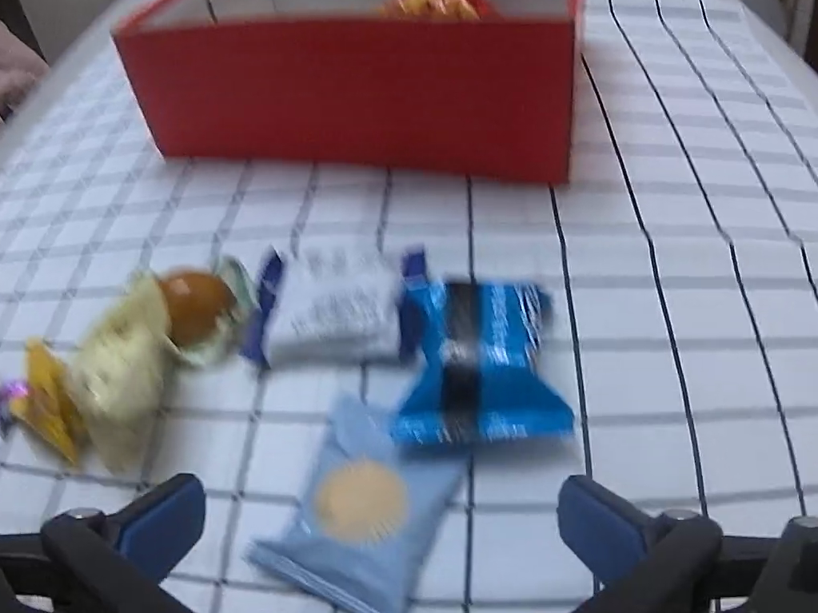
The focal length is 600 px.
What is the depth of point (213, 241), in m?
0.338
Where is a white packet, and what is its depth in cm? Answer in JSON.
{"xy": [334, 310], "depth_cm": 27.3}
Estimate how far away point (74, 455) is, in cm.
25.7
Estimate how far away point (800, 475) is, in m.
0.208
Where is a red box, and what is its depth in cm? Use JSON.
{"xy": [358, 102], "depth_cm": 31.6}
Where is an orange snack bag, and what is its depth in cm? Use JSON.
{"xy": [434, 2], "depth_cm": 37.4}
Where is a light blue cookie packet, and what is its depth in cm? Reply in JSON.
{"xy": [366, 510], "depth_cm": 21.4}
